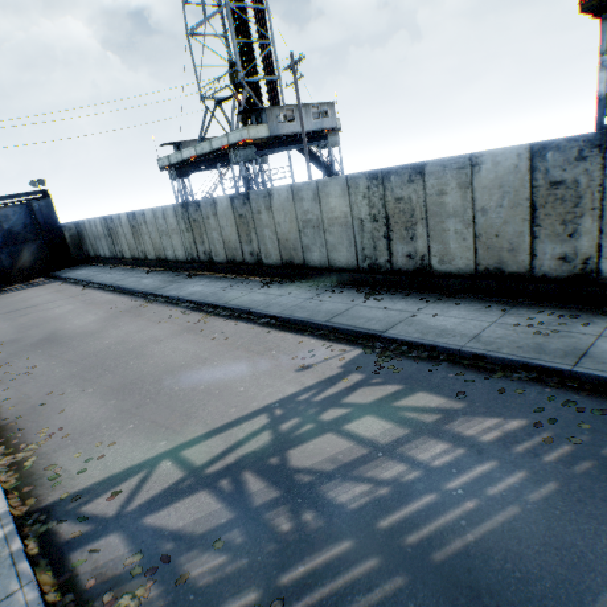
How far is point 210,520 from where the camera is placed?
534cm

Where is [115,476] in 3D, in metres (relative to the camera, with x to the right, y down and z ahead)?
(-3.05, 2.80, 6.49)

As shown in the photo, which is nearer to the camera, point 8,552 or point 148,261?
point 8,552

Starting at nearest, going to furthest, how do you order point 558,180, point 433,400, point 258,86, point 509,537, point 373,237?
point 509,537, point 433,400, point 558,180, point 373,237, point 258,86

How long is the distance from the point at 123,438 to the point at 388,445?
480cm

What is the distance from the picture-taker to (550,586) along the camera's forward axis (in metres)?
4.02

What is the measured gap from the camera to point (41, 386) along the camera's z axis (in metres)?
10.6

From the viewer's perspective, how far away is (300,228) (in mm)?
14840

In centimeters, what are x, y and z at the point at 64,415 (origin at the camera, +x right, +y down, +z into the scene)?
(-527, 247, 879)

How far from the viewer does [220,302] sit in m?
14.9

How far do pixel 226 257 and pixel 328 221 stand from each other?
6467mm

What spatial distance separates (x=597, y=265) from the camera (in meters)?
9.18

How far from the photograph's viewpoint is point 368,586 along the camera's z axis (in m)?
4.22

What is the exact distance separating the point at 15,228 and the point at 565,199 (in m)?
34.0

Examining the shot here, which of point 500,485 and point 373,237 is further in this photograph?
point 373,237

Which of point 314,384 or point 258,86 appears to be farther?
point 258,86

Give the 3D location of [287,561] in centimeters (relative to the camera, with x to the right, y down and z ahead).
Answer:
(-19, 289, 461)

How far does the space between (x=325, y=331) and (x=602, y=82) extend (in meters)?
9.95

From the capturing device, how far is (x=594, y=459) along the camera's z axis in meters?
5.49

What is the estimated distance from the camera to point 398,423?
6779 mm

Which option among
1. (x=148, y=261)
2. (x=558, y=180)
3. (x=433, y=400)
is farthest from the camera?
(x=148, y=261)

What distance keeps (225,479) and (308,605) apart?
2.35 meters

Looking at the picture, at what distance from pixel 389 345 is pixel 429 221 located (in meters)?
3.82
